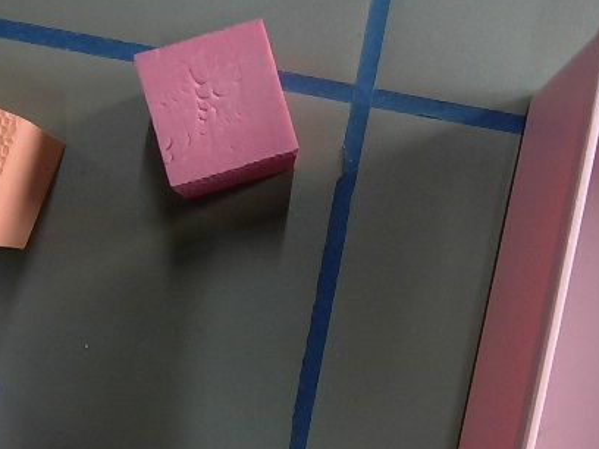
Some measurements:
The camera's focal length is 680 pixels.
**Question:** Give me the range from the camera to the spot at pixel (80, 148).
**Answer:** 0.358 meters.

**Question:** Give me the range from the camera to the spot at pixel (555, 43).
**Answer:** 0.370 meters.

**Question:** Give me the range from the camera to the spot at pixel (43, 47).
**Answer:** 0.360 meters.

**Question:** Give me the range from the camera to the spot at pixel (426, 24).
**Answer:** 0.369 meters.

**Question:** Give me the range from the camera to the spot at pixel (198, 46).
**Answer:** 0.305 meters.

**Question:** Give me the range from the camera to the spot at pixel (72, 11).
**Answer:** 0.362 meters.

